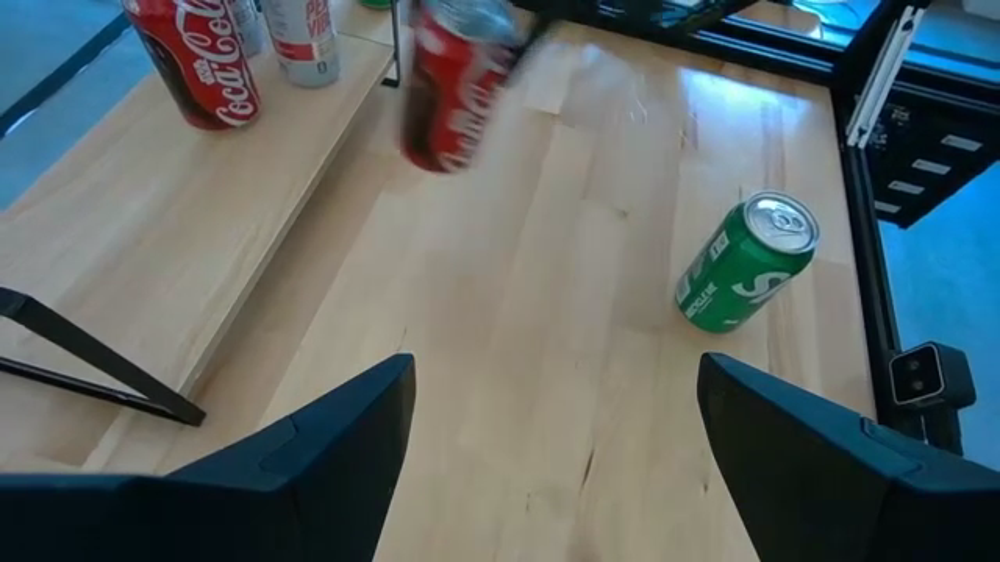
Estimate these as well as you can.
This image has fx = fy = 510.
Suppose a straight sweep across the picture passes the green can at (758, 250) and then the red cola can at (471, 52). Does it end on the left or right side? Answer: Left
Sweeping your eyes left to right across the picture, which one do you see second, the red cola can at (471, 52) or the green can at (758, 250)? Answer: The green can
